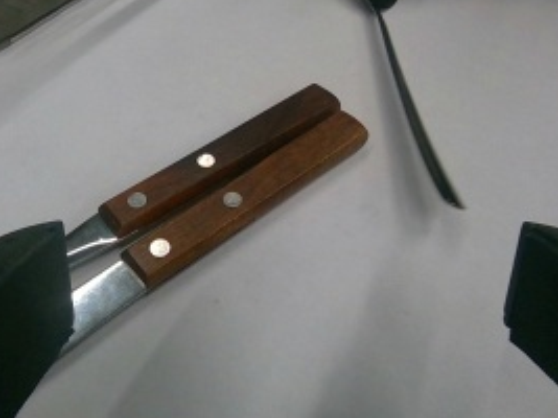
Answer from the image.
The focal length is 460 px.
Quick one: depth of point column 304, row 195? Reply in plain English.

The camera is separated from point column 304, row 195 by 15.9 centimeters.

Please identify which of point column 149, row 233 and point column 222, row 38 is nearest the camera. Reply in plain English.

In the comparison between point column 149, row 233 and point column 222, row 38, the closer to the camera is point column 149, row 233.

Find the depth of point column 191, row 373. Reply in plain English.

Point column 191, row 373 has a depth from the camera of 11.9 centimeters.

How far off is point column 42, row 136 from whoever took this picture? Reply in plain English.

The photo places point column 42, row 136 at a depth of 15.9 centimeters.

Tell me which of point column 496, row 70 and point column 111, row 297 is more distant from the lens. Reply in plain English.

Seen from the camera, of point column 496, row 70 and point column 111, row 297 the further one is point column 496, row 70.

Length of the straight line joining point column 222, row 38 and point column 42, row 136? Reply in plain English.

The actual distance between point column 222, row 38 and point column 42, row 136 is close to 9.3 centimeters.

